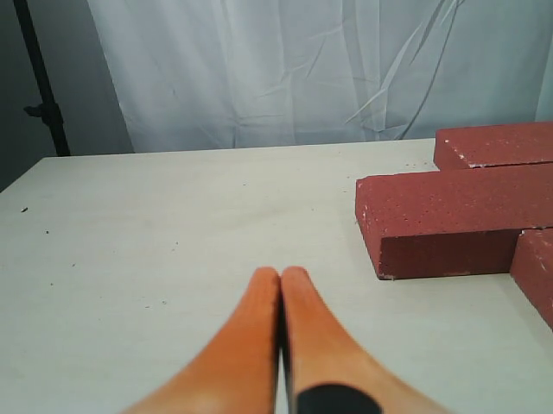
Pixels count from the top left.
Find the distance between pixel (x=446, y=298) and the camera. 371 mm.
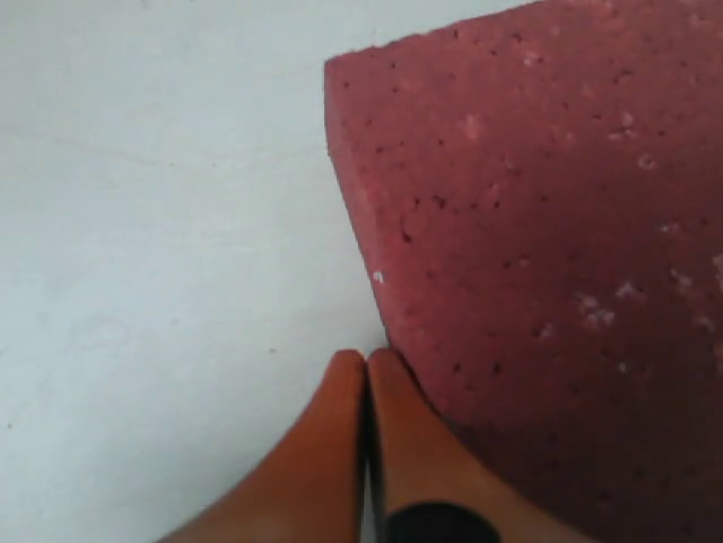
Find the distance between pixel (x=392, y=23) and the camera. 154 mm.
